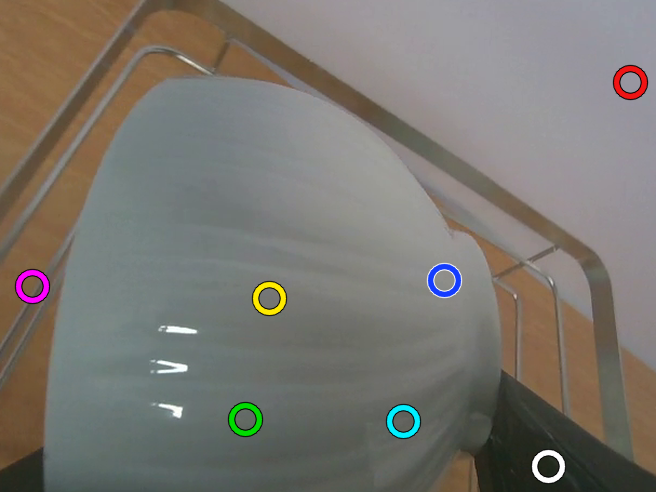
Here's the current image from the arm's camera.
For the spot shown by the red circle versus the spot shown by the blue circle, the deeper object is the spot shown by the red circle.
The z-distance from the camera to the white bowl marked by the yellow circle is 69 mm.
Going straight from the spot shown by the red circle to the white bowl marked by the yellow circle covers 289 mm.
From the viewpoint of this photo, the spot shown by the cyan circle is 73 mm away.
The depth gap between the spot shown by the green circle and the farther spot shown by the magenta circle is 145 mm.
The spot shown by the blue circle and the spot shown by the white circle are 36 mm apart.
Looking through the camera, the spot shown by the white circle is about 66 mm away.
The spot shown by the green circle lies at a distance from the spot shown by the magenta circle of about 198 mm.
